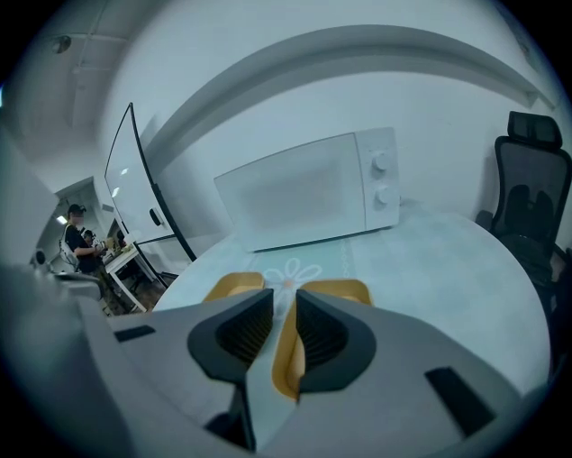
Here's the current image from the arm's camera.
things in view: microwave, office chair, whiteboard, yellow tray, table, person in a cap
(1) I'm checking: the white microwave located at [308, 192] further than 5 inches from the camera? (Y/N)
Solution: Y
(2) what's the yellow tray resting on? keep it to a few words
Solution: the table with the pale cover
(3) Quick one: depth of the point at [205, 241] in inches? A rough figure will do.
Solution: 44 inches
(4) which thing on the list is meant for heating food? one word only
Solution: microwave
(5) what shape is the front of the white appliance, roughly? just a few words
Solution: roughly rectangular
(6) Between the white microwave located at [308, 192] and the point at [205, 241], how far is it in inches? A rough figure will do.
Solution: 45 inches
